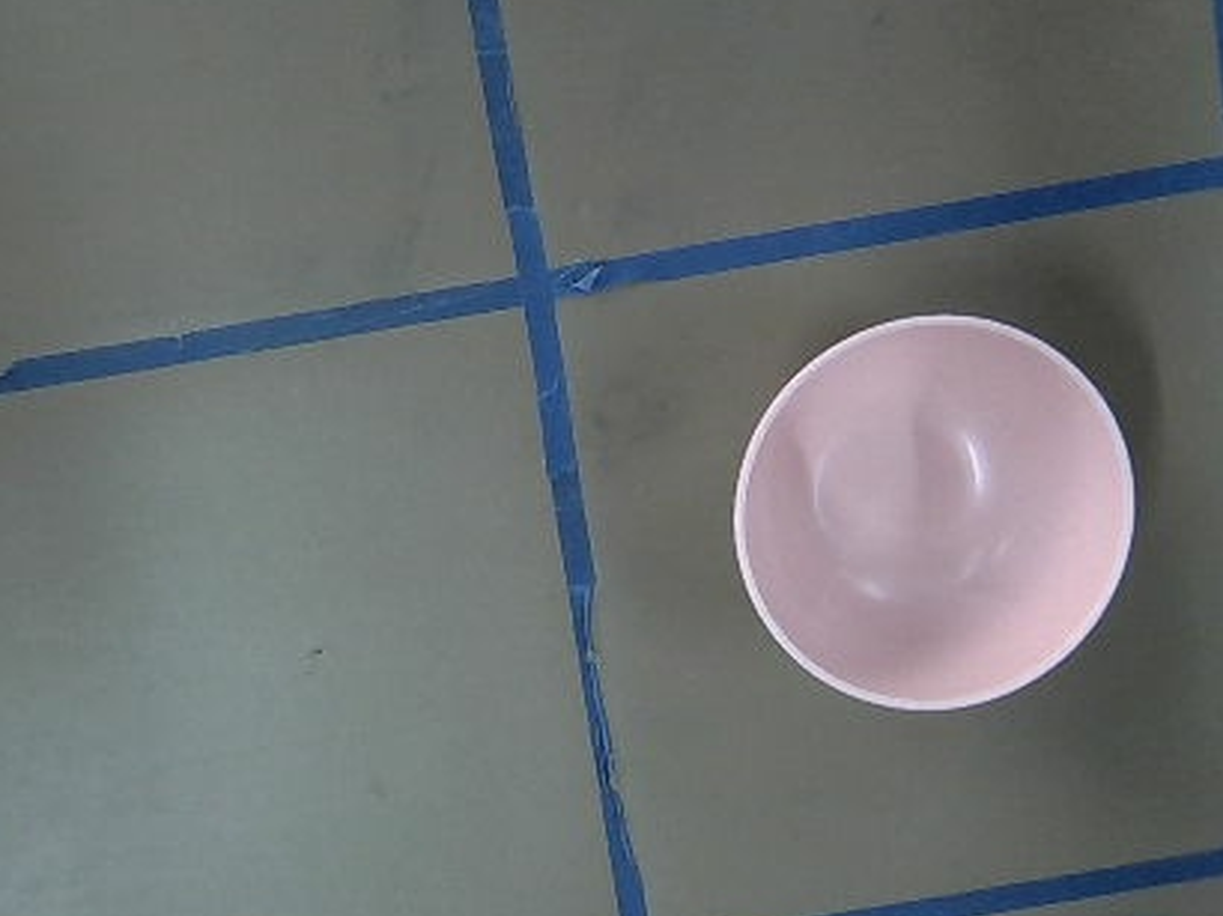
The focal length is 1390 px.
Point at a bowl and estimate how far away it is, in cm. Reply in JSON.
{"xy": [935, 475], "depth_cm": 46.1}
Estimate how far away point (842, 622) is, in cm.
45.0
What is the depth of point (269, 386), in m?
0.456
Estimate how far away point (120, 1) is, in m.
0.438
